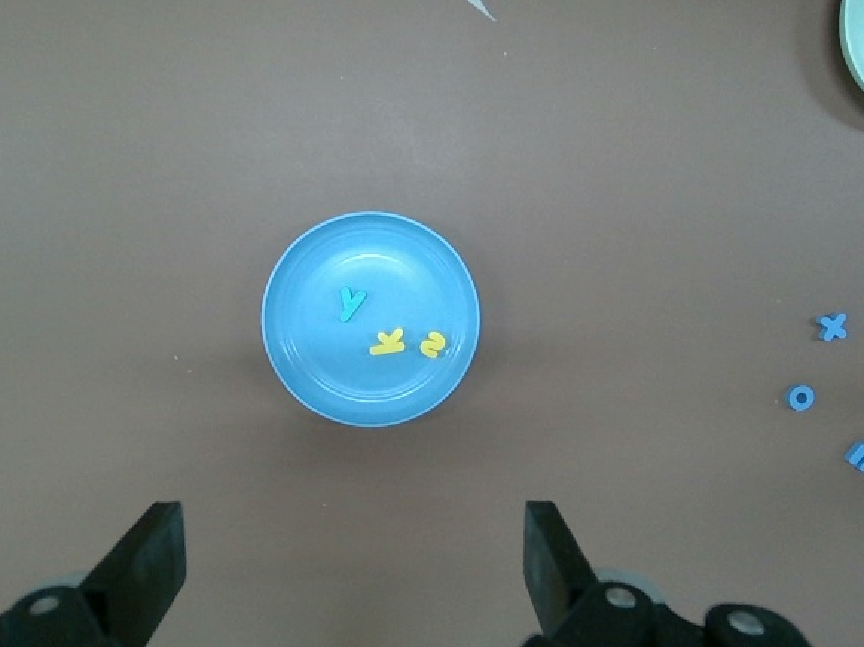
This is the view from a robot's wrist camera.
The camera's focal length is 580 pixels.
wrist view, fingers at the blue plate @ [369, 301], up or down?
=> up
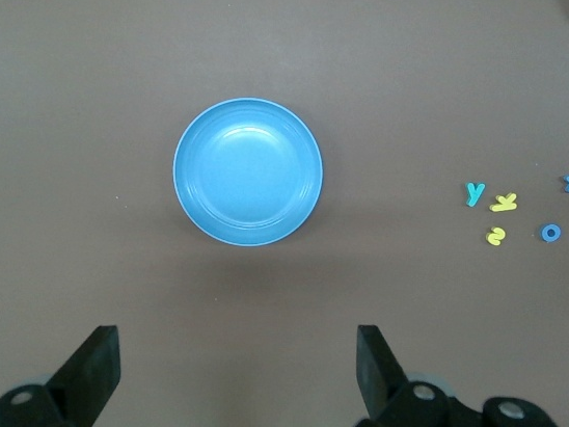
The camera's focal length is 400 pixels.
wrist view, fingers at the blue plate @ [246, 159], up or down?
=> up
